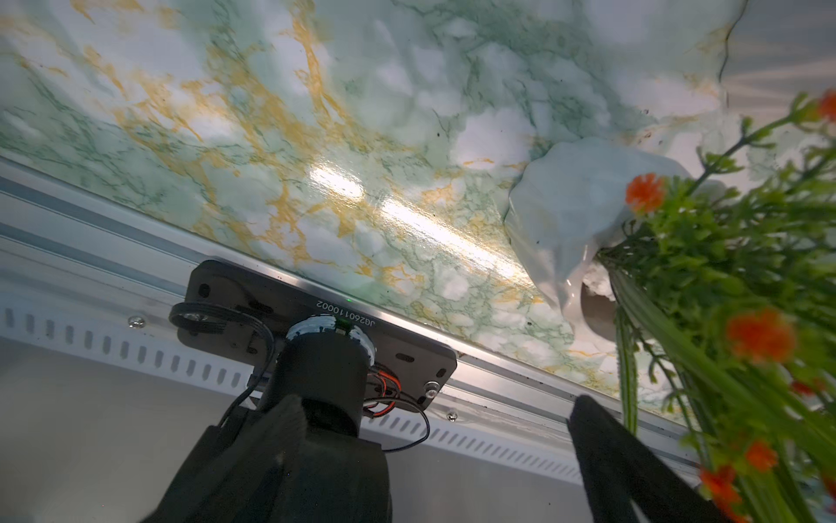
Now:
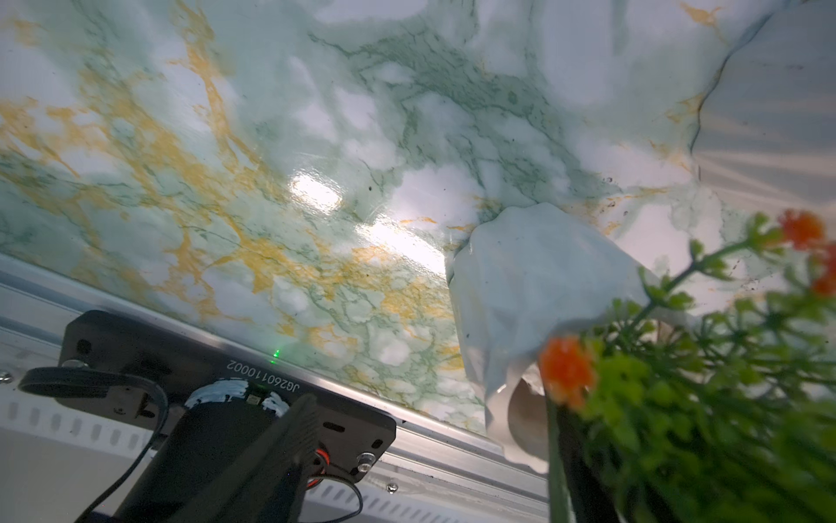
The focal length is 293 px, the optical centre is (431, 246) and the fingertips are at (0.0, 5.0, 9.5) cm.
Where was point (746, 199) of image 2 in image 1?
[772, 115]
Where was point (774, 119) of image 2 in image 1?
[797, 35]
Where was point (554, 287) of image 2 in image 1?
[615, 185]
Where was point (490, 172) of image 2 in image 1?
[541, 112]
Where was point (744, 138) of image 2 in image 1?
[770, 57]
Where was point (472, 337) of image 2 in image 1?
[542, 242]
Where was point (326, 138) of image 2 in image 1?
[403, 91]
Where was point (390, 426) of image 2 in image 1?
[452, 357]
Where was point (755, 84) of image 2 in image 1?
[778, 8]
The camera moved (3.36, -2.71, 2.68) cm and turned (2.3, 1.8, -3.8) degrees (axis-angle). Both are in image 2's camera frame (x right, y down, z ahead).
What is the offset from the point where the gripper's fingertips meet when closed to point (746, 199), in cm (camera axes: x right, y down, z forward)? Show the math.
In image 1: (772, 115)
Lens distortion: small, but non-square pixels can throw off triangulation
Depth by eye ≈ 14.2 cm
Right of the camera ≈ 15.3 cm
Down from the camera ≈ -2.1 cm
From the fingertips = (right, down, depth) - fingertips = (15.3, -2.1, 14.2) - (0.0, 5.0, 9.5) = (15.3, -7.1, 4.7) cm
Is that point where the fingertips would close? no
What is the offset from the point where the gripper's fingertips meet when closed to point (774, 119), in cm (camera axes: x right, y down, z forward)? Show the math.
In image 1: (797, 35)
Lens distortion: small, but non-square pixels can throw off triangulation
Depth by eye ≈ 11.6 cm
Right of the camera ≈ 13.7 cm
Down from the camera ≈ -4.7 cm
From the fingertips = (right, down, depth) - fingertips = (13.7, -4.7, 11.6) - (0.0, 5.0, 9.5) = (13.7, -9.7, 2.1) cm
Is that point where the fingertips would close? no
